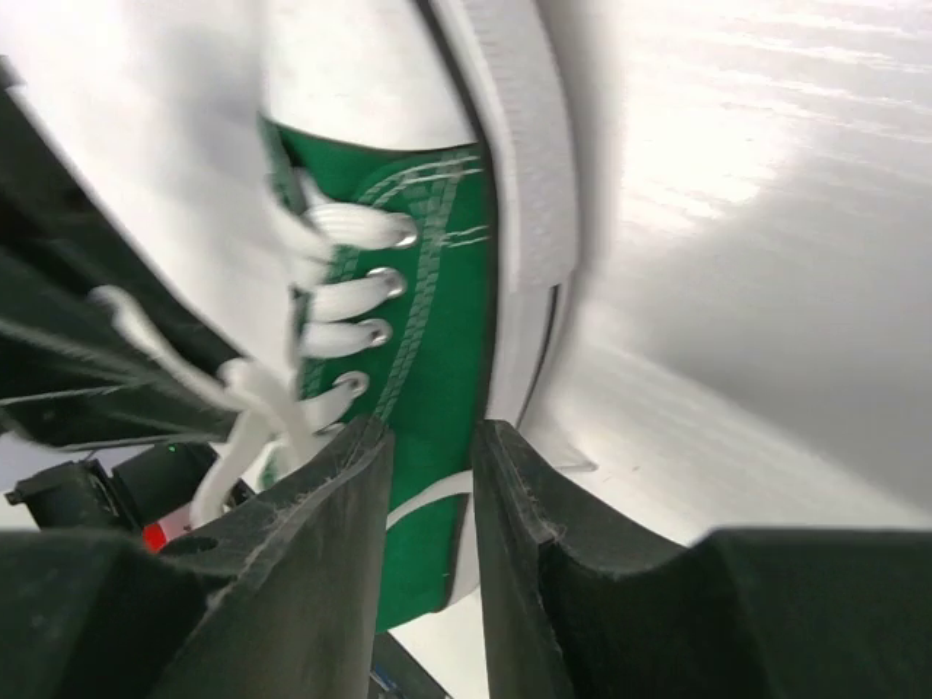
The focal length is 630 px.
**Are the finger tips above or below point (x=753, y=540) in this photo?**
above

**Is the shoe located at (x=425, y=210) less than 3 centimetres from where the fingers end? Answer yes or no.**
no

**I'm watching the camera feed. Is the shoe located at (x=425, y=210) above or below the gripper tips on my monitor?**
above

